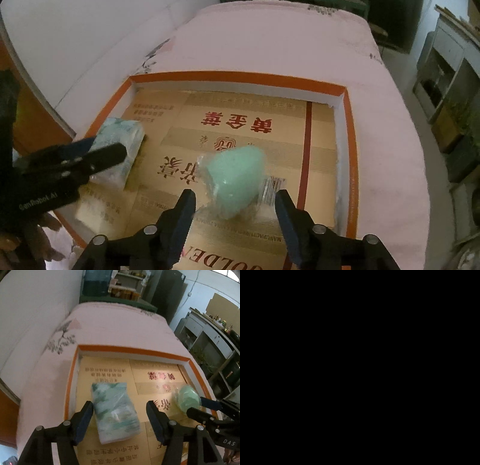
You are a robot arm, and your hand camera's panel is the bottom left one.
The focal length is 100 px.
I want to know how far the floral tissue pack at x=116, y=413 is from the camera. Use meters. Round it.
Around 0.11 m

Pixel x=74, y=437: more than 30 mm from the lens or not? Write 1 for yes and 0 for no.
1

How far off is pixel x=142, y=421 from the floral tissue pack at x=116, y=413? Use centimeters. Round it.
Around 6 cm

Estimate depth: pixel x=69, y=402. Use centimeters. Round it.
Around 12 cm

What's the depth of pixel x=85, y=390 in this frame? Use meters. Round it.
Around 0.15 m

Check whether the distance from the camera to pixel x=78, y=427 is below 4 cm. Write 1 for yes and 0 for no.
0

